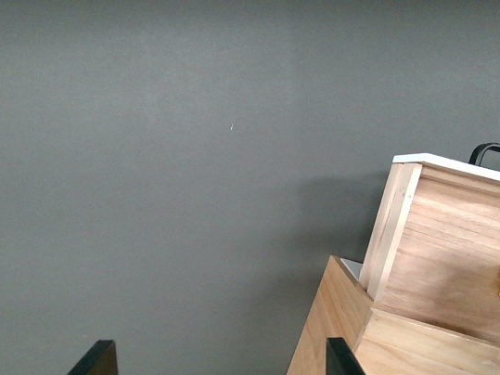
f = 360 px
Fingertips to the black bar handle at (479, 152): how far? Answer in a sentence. The distance separating the black bar handle at (479, 152) from the fingertips is 39.1 centimeters.
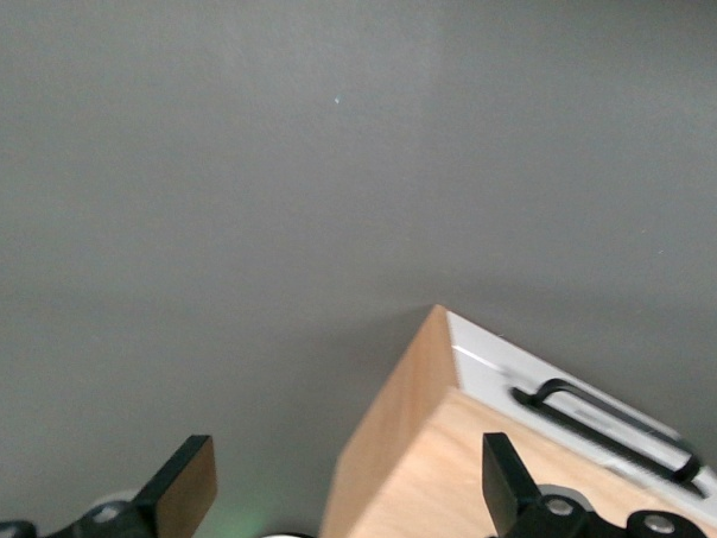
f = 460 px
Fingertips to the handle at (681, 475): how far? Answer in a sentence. The distance separating the handle at (681, 475) from the fingertips is 39.6 centimeters.
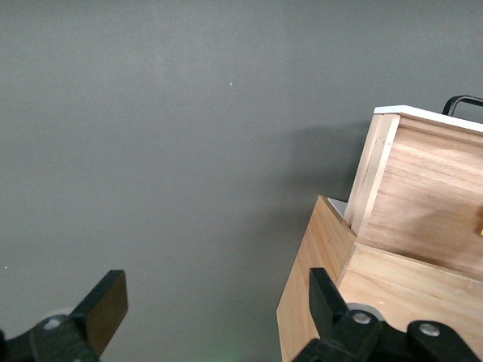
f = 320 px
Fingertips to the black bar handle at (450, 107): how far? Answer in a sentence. The distance separating the black bar handle at (450, 107) from the fingertips is 38.4 centimeters.
